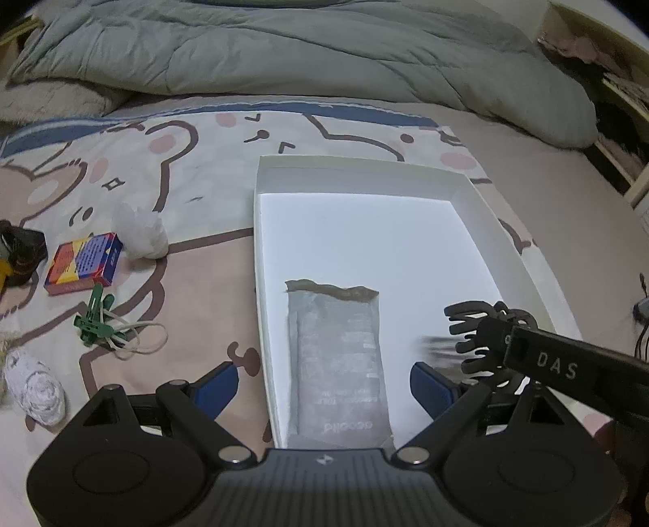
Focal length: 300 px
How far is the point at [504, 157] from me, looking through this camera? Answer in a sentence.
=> The distance between the lens and the point at [504, 157] is 55.0 cm.
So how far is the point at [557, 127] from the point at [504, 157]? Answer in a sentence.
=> The actual distance between the point at [557, 127] and the point at [504, 157] is close to 44.3 cm.
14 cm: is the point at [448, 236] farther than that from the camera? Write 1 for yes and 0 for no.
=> 1
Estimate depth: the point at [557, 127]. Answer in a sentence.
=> The range from the camera to the point at [557, 127] is 65.8 cm.
